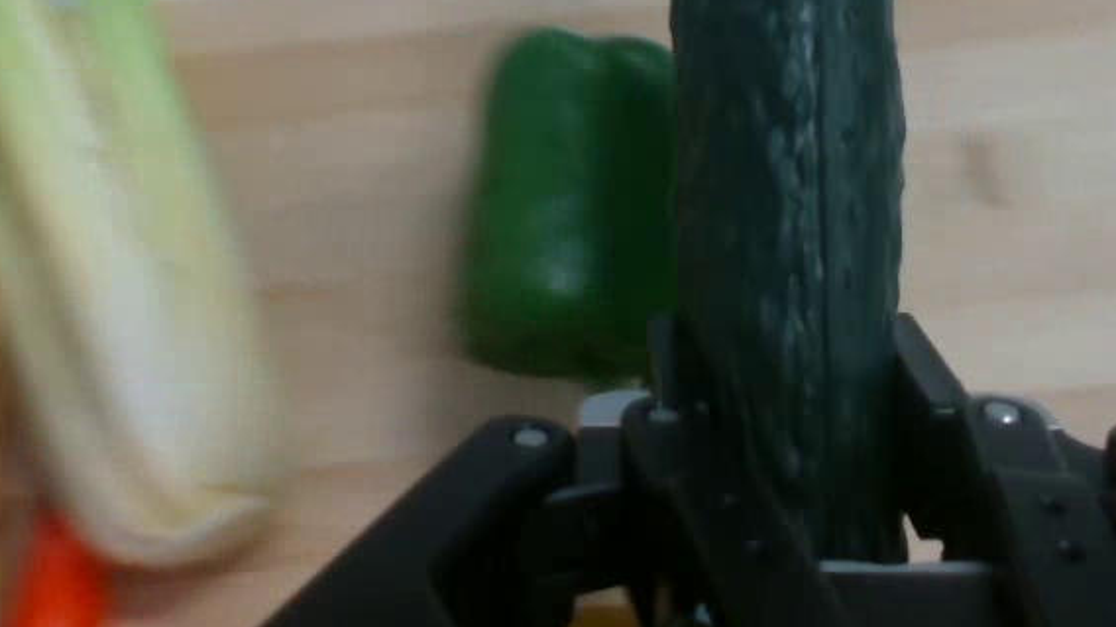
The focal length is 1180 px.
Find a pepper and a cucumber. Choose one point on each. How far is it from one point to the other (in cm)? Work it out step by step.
Pepper: pixel (557, 203), depth ≈ 25.5 cm
Cucumber: pixel (792, 87), depth ≈ 15.1 cm
Offset in the image plane ≈ 3.7 cm
Depth offset = 25.5 - 15.1 = 10.4 cm
Total distance = sqrt(offset in the image plane^2 + depth offset^2) = sqrt(3.7^2 + 10.4^2) = 11.0 cm
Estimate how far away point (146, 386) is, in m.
0.276
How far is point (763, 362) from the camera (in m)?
0.147
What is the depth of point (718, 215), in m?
0.153
